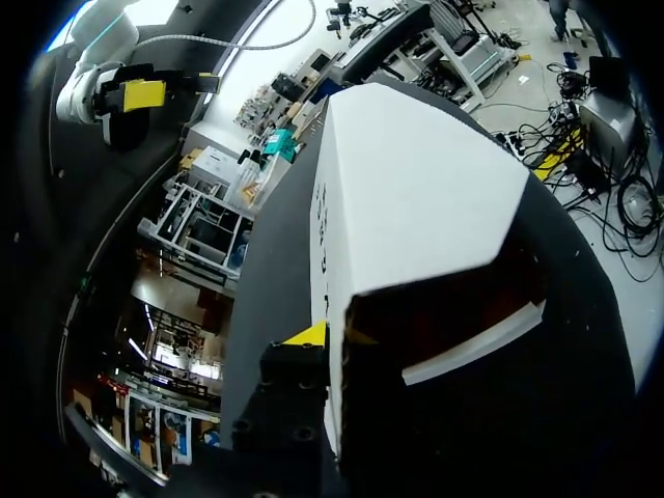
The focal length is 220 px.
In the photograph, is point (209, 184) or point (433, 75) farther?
point (209, 184)

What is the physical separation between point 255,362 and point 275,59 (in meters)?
5.22

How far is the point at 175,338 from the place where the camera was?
4248mm

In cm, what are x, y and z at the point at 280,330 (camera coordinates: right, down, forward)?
(-7.2, 11.7, 27.5)

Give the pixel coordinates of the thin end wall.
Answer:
(329, 310)

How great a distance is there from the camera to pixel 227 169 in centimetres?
396.3

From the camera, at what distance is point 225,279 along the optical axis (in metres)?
2.80

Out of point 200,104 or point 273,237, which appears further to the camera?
point 200,104

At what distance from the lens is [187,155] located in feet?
12.52

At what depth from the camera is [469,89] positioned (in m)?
1.00

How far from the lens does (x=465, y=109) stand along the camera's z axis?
108.4cm

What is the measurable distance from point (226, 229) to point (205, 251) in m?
0.59

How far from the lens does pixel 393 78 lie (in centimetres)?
33.8

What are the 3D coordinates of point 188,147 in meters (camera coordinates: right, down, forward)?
(-3.505, -2.327, 4.055)

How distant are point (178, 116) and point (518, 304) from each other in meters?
5.89

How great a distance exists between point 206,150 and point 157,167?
1228 millimetres

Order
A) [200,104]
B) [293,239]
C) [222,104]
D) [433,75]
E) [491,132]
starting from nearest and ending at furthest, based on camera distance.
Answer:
[293,239] → [491,132] → [433,75] → [200,104] → [222,104]

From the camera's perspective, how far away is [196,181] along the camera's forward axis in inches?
143.72
